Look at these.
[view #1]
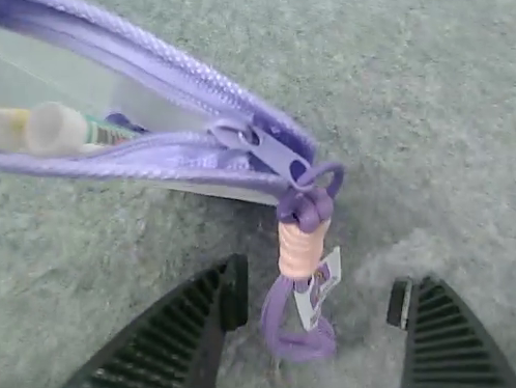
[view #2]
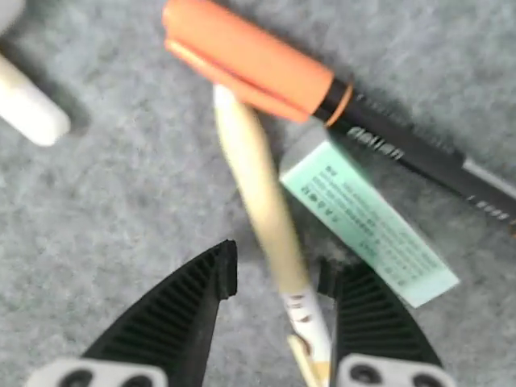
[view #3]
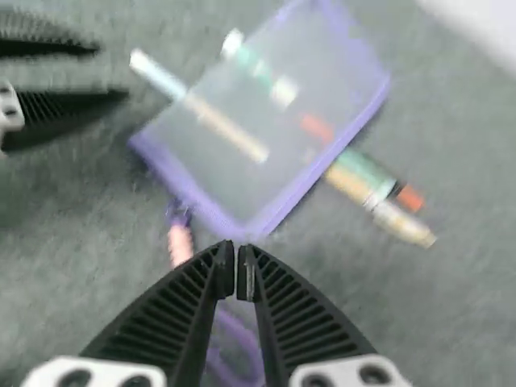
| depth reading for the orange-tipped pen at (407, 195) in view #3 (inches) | 13.4 |
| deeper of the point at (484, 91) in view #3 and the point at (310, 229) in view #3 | point at (484, 91) in view #3 |
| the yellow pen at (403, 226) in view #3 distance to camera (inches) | 13.0 |
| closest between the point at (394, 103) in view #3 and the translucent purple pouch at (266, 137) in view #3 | translucent purple pouch at (266, 137) in view #3 |
